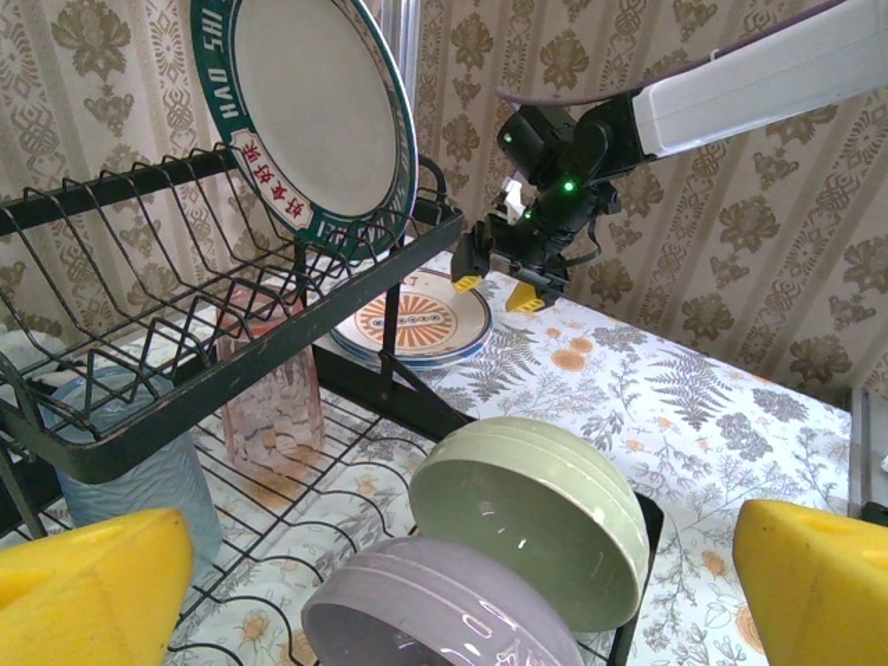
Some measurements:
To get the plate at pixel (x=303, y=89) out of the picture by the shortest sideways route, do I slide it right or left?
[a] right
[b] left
[b]
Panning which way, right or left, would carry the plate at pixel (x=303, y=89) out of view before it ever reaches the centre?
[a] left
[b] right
[b]
